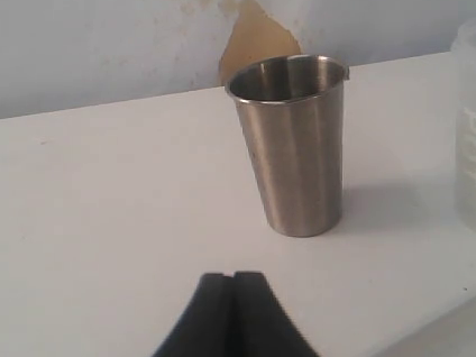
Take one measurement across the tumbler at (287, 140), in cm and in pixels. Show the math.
Real span: about 14.2 cm
Edges: (287, 57), (287, 236)
Span in pixels = 236 - 57 = 179 px
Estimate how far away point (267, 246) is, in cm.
44.1
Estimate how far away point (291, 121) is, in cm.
37.5
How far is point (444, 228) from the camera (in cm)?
42.6
